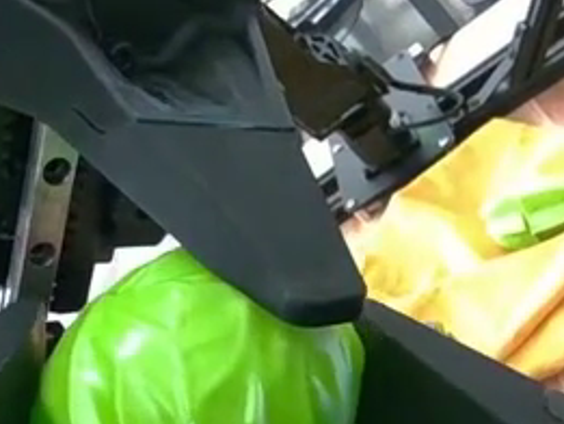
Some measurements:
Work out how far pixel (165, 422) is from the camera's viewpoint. Pixel (165, 422) has a depth from the camera of 8.0 cm.
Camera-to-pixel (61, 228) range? From the lens, pixel (61, 228) is about 14.1 cm away.
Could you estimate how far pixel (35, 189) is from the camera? Relative to the camera, pixel (35, 189) sits at a depth of 13.4 cm.
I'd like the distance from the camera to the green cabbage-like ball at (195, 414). From where the picture was taken, the green cabbage-like ball at (195, 414) is about 8.0 cm away.
